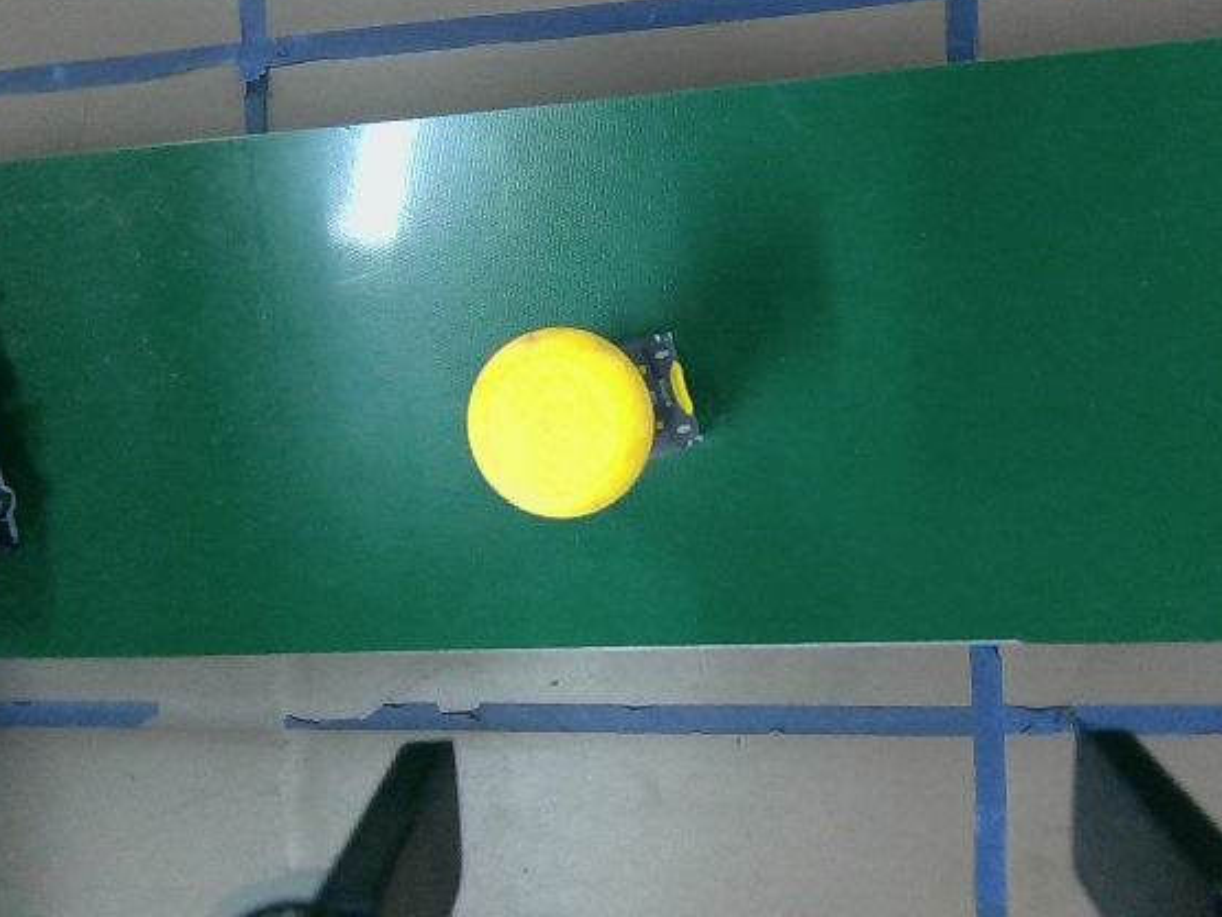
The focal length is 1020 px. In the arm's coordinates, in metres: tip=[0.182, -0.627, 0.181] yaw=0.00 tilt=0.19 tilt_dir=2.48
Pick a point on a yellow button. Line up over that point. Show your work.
Yellow button: at (559, 401)
Spot straight below the gripper: (795, 606)
Offset right in the image: about -0.044 m
Offset up in the image: about 0.056 m
Image right, in the arm's axes = (cos(yaw), sin(yaw)) = (cos(0.00), sin(0.00)) = (1.000, 0.000)
Image up, in the arm's axes = (-sin(yaw), cos(yaw)) = (0.000, 1.000)
Move = offset right * image right + offset up * image up = -0.044 * (1.000, 0.000) + 0.056 * (0.000, 1.000) = (-0.044, 0.056) m
Goal = tip + move = (0.182, -0.627) + (-0.044, 0.056) = (0.138, -0.571) m
Distance to move = sqrt((-0.044)^2 + 0.056^2) = 0.071 m
Lined up before the move (within 0.02 m)? 0.071 >= 0.02, so no
